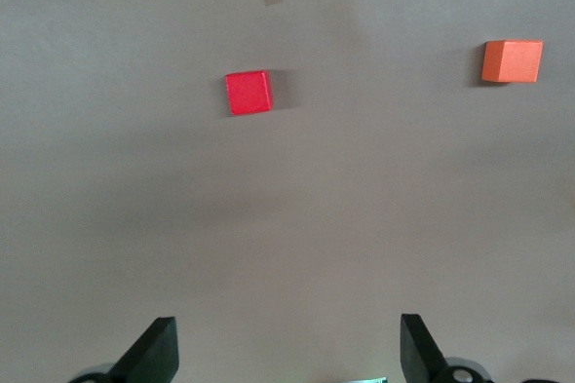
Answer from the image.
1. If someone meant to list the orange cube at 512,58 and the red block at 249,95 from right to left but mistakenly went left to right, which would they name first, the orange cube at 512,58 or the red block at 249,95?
The red block.
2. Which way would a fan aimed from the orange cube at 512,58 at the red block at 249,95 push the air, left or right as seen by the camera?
Left.
